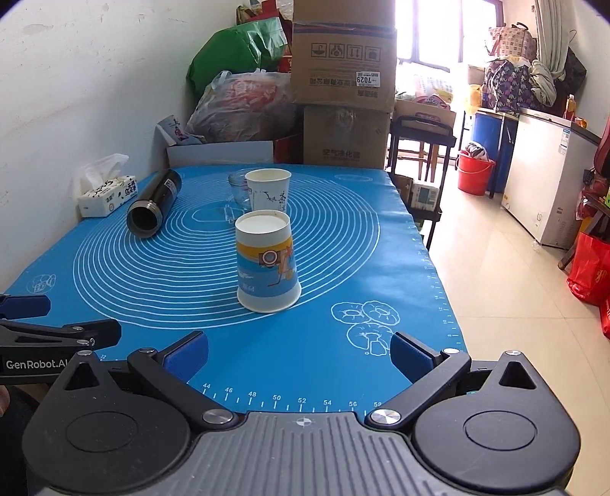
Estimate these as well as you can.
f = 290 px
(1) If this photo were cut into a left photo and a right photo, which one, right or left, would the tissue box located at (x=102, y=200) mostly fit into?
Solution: left
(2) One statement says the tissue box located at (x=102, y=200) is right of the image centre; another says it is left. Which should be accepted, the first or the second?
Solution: the second
